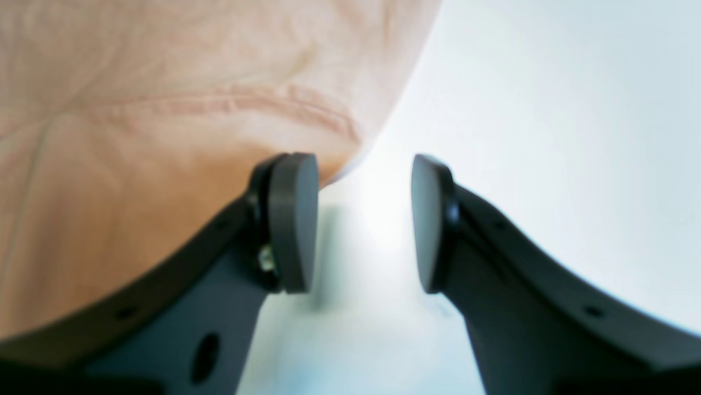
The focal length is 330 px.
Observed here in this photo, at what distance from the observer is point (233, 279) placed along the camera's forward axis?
79 millimetres

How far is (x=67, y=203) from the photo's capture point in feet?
0.555

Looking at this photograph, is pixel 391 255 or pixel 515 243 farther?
pixel 391 255

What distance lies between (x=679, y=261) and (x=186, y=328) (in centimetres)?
20.2

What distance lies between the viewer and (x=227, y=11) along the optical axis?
189mm

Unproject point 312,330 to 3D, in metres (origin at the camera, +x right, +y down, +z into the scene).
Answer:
(-0.017, 0.060, 0.151)

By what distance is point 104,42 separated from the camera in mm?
190

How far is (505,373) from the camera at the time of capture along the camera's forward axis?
0.229 feet

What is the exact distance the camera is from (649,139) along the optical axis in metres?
0.159

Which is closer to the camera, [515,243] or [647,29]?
[515,243]

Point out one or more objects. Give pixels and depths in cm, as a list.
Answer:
- sleeve fabric (156, 98): 18.0 cm

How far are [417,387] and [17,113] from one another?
9.87 inches

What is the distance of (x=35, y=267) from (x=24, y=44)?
0.131m

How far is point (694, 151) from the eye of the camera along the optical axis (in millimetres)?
157

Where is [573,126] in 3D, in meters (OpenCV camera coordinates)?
(0.114, -0.036, 0.163)

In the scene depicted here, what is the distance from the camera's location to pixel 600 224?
0.499 ft

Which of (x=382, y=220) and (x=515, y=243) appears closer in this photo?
(x=515, y=243)

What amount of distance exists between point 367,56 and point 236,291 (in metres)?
0.143
